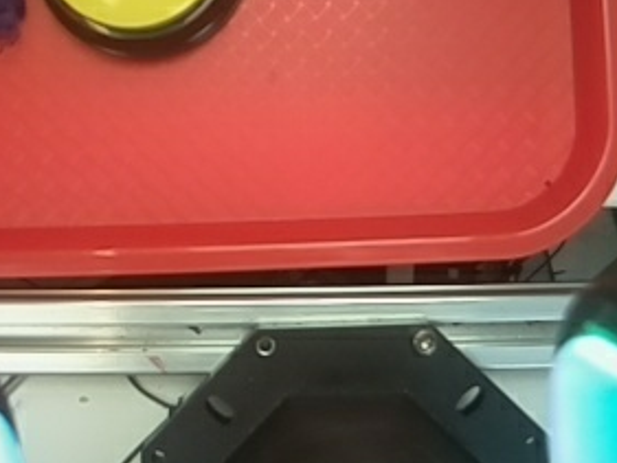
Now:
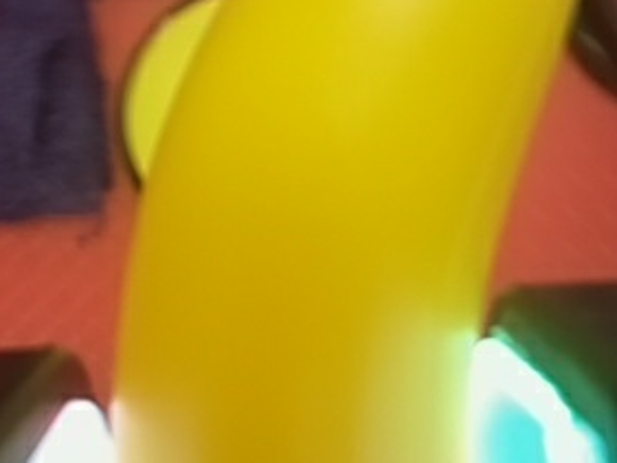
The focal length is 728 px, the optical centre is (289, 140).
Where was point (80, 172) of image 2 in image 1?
[2, 2]
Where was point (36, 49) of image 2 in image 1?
out of view
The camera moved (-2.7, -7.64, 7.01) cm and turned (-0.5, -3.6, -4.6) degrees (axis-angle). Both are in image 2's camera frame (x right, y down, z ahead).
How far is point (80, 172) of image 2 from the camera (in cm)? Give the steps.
Same point in image 1: (2, 2)
Lens distortion: small
Without the rotation = (2, 2) rotated by (0.5, 3.6, 4.6) degrees = (65, -22)
Parallax in y = -22 − 172 = -194 px
Pixels from centre = -22 − 140 = -162 px
Depth = (focal length × move down − pixels from centre × move ahead) ÷ parallax = (728 × (-7.64) − (-162) × 7.01) ÷ (-194) = (-5561.92 − (-1135.62)) ÷ (-194) = -4426.3 ÷ (-194) = 22.8 cm
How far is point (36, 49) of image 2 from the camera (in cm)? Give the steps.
Same point in image 1: out of view, so can't triangulate
Estimated depth ≈ 21.2 cm
